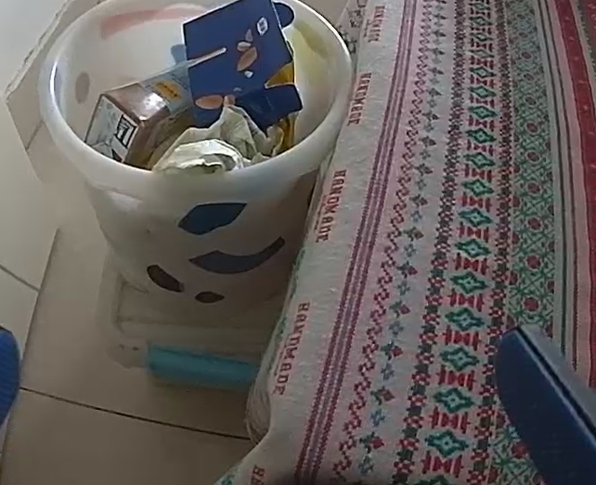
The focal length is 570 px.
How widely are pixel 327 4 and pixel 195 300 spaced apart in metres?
0.650

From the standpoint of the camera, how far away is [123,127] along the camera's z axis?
0.322 m

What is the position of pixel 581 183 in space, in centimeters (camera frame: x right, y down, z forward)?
(15.0, -2.7, 27.5)

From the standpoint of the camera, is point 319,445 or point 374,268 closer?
point 319,445

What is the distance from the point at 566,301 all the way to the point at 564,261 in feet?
0.069

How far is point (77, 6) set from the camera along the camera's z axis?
2.385ft

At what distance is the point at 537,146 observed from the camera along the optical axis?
287 mm

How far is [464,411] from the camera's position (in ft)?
0.693

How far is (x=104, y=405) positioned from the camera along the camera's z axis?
0.510 metres

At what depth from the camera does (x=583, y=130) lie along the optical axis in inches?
11.67

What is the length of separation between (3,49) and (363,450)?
601 mm

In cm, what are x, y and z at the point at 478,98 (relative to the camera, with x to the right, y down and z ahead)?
(10.2, -7.8, 30.2)

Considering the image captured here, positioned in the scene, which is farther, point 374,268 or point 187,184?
point 187,184

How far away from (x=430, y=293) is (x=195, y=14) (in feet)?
0.864

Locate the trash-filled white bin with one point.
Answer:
(190,135)

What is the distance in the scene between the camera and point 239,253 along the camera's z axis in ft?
1.149

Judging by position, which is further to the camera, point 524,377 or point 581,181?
point 581,181

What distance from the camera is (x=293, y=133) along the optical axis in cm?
34.2
